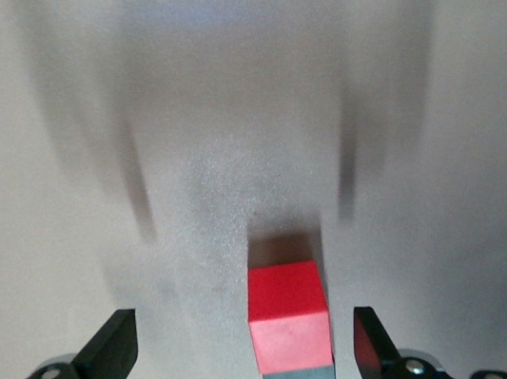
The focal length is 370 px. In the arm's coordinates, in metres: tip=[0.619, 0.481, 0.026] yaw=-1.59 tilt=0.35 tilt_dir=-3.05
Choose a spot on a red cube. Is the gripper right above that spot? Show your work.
Red cube: pixel (288, 315)
Where the gripper would land: (245, 311)
Error right in the image: about 0.019 m
Error up in the image: about 0.003 m
Image right, in the arm's axes = (cos(yaw), sin(yaw)) = (cos(-1.59), sin(-1.59)) = (-0.019, -1.000)
Image up, in the arm's axes = (-sin(yaw), cos(yaw)) = (1.000, -0.019)
Move = error right * image right + error up * image up = 0.019 * (-0.019, -1.000) + 0.003 * (1.000, -0.019) = (0.003, -0.019) m
Target = tip + move = (0.619, 0.481) + (0.003, -0.019) = (0.622, 0.462) m
Length of the move = sqrt(0.003^2 + (-0.019)^2) = 0.019 m
Lined up (within 0.02 m)? 0.019 < 0.02, so yes
